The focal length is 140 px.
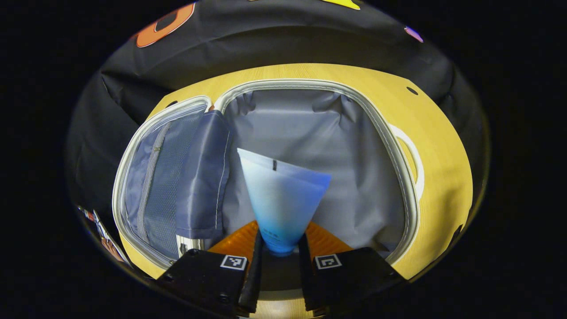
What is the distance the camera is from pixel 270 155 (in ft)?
0.629

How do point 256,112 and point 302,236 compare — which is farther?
point 256,112

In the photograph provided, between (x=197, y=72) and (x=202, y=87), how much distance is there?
6.8 cm

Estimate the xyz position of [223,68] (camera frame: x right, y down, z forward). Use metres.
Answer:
(-0.190, -0.335, 0.326)

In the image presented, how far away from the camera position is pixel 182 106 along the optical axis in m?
0.174

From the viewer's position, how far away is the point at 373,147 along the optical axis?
0.155 meters

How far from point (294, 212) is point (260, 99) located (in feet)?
0.632

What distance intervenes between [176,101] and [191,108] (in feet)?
0.939

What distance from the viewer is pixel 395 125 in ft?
0.725

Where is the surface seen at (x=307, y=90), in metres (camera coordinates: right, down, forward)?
(0.037, -0.119, 0.181)

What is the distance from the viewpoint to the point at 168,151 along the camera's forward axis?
16.2 cm

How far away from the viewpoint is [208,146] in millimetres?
135

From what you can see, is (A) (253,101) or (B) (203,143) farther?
(A) (253,101)

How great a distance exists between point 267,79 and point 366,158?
0.188 meters

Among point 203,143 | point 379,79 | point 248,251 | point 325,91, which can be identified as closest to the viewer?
point 248,251

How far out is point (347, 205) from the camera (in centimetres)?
15.6

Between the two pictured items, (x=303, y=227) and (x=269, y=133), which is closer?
(x=303, y=227)

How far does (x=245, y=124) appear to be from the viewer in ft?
0.677

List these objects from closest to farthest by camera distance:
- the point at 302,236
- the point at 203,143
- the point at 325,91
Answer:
the point at 302,236, the point at 203,143, the point at 325,91

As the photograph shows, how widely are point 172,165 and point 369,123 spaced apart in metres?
0.281

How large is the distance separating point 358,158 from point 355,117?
0.070 meters

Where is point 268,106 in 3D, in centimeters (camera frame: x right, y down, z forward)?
(-2.4, -10.0, 21.2)

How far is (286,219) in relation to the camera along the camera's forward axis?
83mm
